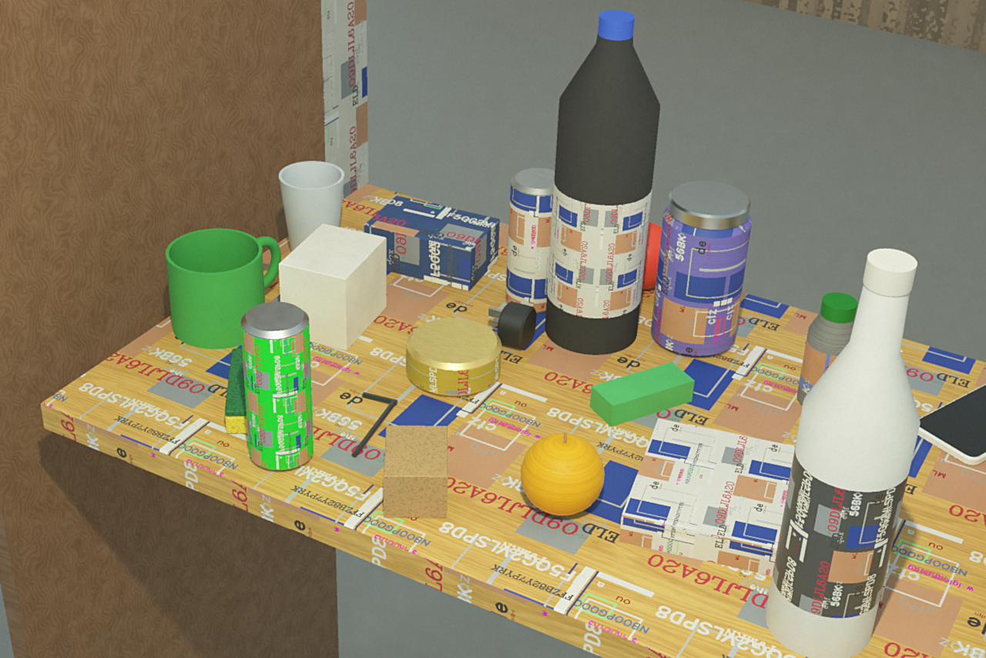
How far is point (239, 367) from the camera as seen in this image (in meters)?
1.278

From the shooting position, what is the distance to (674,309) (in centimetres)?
134.0

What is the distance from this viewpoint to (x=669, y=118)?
3790 mm

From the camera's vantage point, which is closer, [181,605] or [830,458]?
[830,458]

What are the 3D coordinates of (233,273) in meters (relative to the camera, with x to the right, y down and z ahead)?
(-0.232, -0.050, 1.312)

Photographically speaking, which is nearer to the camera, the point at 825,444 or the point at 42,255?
the point at 825,444

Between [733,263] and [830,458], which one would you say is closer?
[830,458]

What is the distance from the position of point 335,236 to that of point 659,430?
36.9 centimetres

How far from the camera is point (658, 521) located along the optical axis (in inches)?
44.00

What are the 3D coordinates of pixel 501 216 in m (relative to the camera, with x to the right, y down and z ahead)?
(0.020, -0.253, 3.291)

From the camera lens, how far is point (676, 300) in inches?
52.54

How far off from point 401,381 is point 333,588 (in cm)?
77.2

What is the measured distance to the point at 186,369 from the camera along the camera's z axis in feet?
4.322

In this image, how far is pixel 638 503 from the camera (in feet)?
3.724

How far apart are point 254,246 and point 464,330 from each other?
21.5cm

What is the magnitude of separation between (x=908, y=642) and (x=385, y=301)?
0.597 metres

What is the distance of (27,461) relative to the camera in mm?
1369
